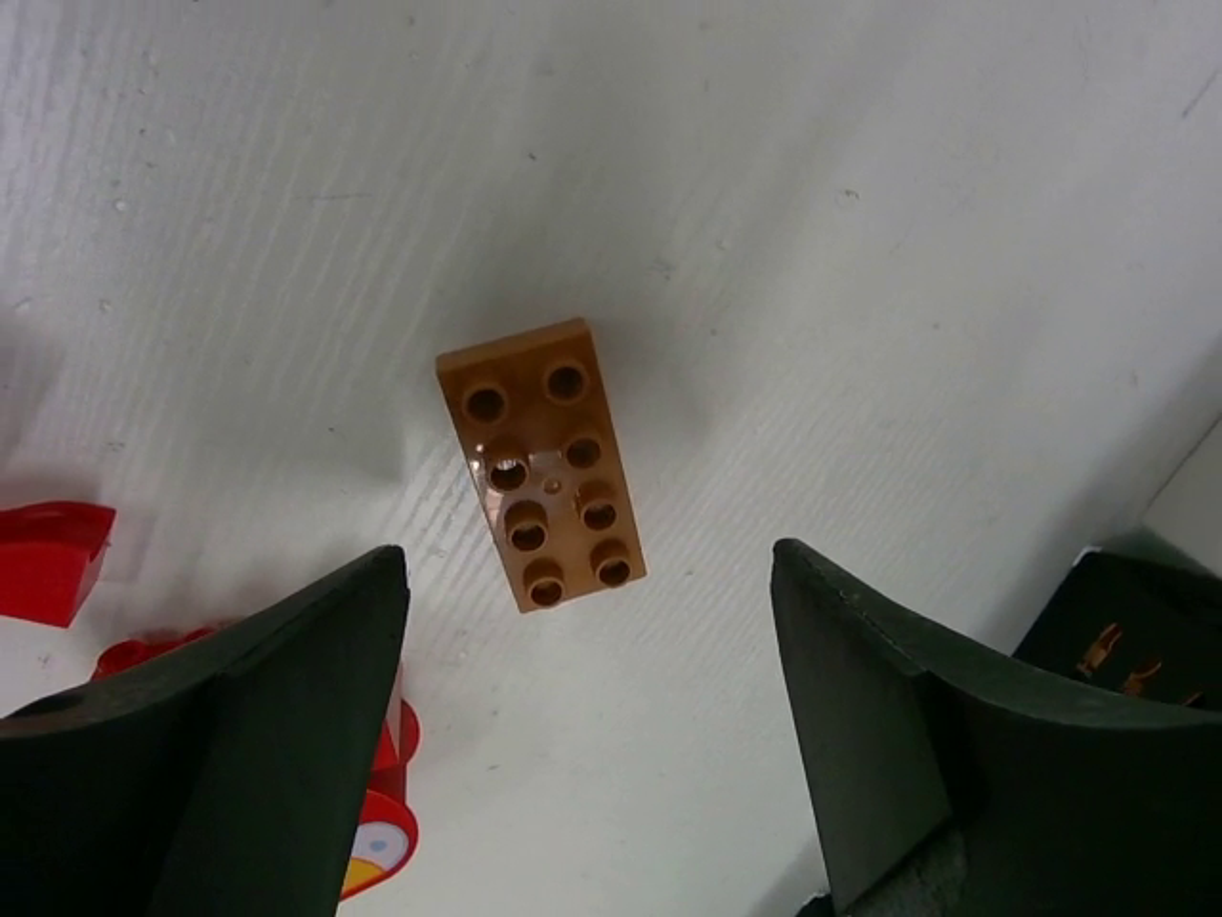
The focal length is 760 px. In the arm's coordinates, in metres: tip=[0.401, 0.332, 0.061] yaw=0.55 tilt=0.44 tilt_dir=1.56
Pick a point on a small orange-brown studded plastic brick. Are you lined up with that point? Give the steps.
Small orange-brown studded plastic brick: at (539, 465)
Going straight down, the gripper lands at: (570, 511)
Gap right in the picture ~ -0.005 m
Gap up in the picture ~ 0.013 m
Picture right, in the arm's axes = (cos(yaw), sin(yaw)) = (cos(0.55), sin(0.55)) = (0.853, 0.523)
Picture up, in the arm's axes = (-sin(yaw), cos(yaw)) = (-0.523, 0.853)
Move = gap right * picture right + gap up * picture up = -0.005 * (0.853, 0.523) + 0.013 * (-0.523, 0.853) = (-0.011, 0.008) m
Target = tip + move = (0.401, 0.332) + (-0.011, 0.008) = (0.390, 0.340) m
Distance to move = sqrt((-0.011)**2 + 0.008**2) = 0.014 m
Lined up (within 0.02 m)? 0.014 < 0.02, so yes
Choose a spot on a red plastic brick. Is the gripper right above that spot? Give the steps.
Red plastic brick: at (48, 562)
Going straight down, the gripper lands at: (570, 511)
Gap right in the picture ~ -0.100 m
Gap up in the picture ~ 0.006 m (measured parallel to the ground, though from here the point appears below the landing spot)
Picture right, in the arm's axes = (cos(yaw), sin(yaw)) = (cos(0.55), sin(0.55)) = (0.853, 0.523)
Picture up, in the arm's axes = (-sin(yaw), cos(yaw)) = (-0.523, 0.853)
Move = gap right * picture right + gap up * picture up = -0.100 * (0.853, 0.523) + 0.006 * (-0.523, 0.853) = (-0.088, -0.047) m
Target = tip + move = (0.401, 0.332) + (-0.088, -0.047) = (0.313, 0.285) m
Distance to move = sqrt((-0.088)**2 + (-0.047)**2) = 0.100 m
Lined up (within 0.02 m)? 0.100 >= 0.02, so no
